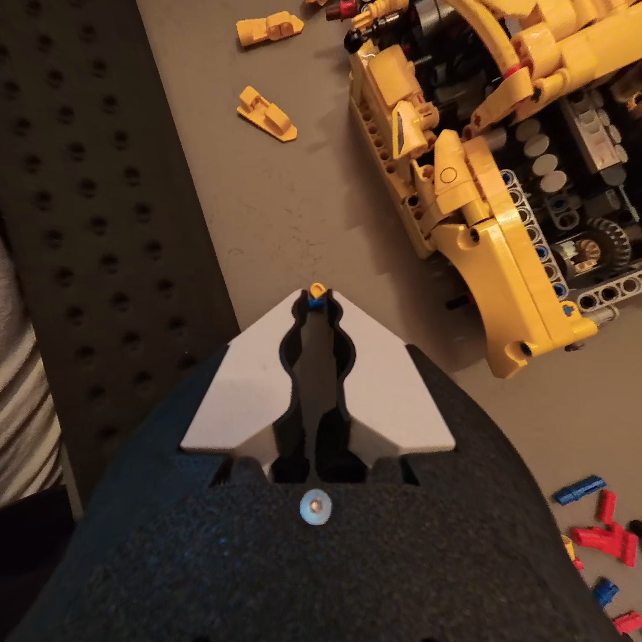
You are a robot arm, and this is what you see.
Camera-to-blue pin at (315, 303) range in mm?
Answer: 152
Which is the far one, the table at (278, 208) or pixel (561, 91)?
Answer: table at (278, 208)
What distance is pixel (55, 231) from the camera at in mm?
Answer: 142
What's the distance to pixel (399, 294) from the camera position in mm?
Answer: 152
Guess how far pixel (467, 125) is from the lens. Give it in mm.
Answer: 108
